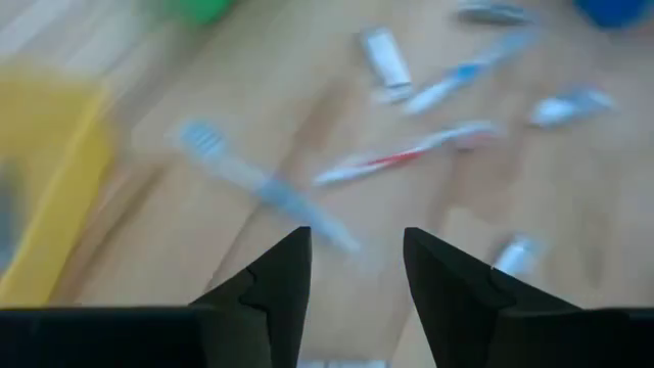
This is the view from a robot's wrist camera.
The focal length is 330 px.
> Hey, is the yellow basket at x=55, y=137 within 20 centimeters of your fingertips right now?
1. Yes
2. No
2
